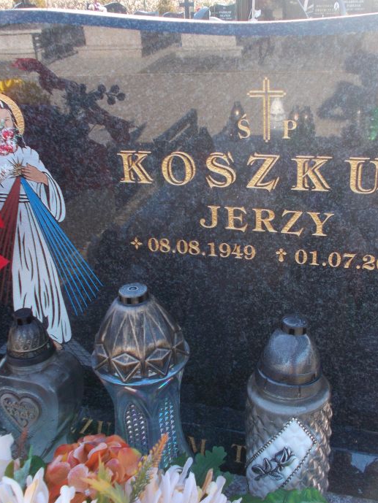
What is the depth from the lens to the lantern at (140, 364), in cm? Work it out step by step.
Edges: (142, 283), (140, 452)
Real size across the line of sight: about 22.4 cm
Size in pixels = sqrt((142 - 140)^2 + (452 - 283)^2) = 169 px
Focal length: about 560 px
Distance = focal length * real size / size in pixels = 560 * 22.4 / 169 = 74.2 cm
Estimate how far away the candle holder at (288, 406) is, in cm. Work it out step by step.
Edges: (288, 315), (288, 488)
Real size across the line of sight: about 21.7 cm
Size in pixels = 488 - 315 = 173 px
Distance = focal length * real size / size in pixels = 560 * 21.7 / 173 = 70.2 cm
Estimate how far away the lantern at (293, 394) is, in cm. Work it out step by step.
Edges: (288, 315), (288, 488)
Real size across the line of sight: about 21.7 cm
Size in pixels = 488 - 315 = 173 px
Distance = focal length * real size / size in pixels = 560 * 21.7 / 173 = 70.2 cm
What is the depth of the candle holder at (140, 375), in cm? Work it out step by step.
Edges: (144, 284), (141, 454)
Real size across the line of sight: about 22.5 cm
Size in pixels = sqrt((144 - 141)^2 + (454 - 284)^2) = 170 px
Distance = focal length * real size / size in pixels = 560 * 22.5 / 170 = 74.1 cm
